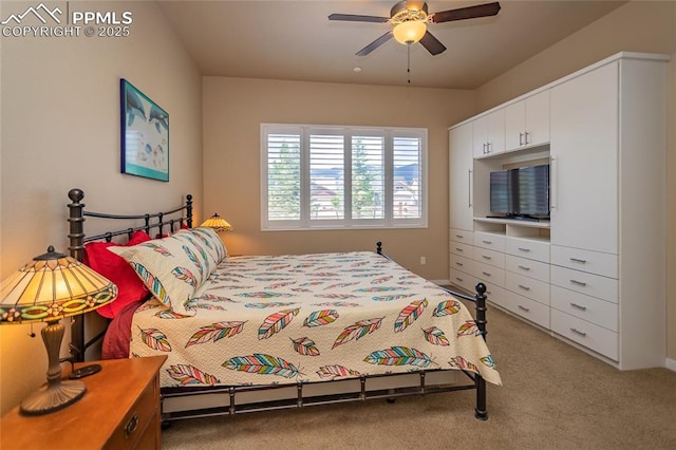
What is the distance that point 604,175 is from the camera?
2678 millimetres

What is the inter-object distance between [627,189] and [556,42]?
203cm

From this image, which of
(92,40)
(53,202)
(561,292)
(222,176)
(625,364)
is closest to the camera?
(53,202)

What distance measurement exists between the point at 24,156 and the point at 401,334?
200 centimetres

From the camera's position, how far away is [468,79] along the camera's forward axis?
4711mm

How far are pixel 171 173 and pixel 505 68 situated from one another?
4.23 m

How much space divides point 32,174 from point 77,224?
289 millimetres

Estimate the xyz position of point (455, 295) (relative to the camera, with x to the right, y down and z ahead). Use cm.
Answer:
(78, 46, 221)

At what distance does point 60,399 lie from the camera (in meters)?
1.16

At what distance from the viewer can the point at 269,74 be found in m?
4.45

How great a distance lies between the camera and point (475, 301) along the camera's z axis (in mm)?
2031

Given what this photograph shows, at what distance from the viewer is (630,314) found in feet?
8.46

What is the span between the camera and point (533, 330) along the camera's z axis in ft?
11.2

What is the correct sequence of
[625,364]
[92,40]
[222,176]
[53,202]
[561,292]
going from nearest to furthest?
[53,202]
[92,40]
[625,364]
[561,292]
[222,176]

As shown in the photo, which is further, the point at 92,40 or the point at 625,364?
the point at 625,364

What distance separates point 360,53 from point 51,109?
221 cm

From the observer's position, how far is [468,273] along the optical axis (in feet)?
15.3

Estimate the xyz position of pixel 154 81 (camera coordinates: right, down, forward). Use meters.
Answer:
(-1.56, -1.21, 2.84)

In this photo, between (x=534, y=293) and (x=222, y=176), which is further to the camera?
(x=222, y=176)

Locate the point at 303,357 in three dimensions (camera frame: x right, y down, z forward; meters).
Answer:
(-0.19, 0.73, 1.85)

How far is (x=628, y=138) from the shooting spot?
257 cm

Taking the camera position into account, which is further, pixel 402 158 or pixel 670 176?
pixel 402 158

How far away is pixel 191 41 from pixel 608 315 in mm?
4637
